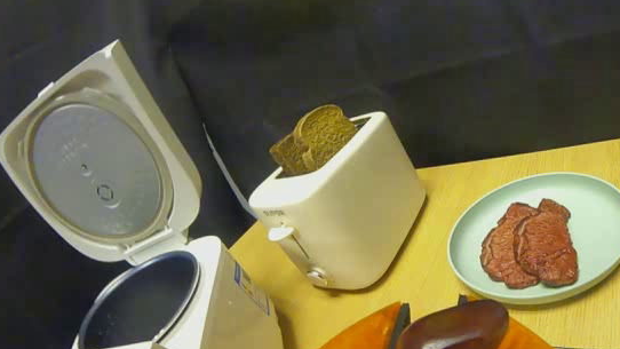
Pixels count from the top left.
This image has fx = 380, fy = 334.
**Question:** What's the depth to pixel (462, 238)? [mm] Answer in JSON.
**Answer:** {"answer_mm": 413}

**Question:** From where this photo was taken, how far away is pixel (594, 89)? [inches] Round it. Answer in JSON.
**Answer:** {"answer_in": 15}

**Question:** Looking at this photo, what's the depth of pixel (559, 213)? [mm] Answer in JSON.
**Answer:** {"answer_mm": 343}

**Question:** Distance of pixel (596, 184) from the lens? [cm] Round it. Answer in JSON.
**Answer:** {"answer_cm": 33}

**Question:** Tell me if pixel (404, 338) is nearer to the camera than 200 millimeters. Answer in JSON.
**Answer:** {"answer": true}

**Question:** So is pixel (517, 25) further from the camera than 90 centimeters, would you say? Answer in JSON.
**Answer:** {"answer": false}

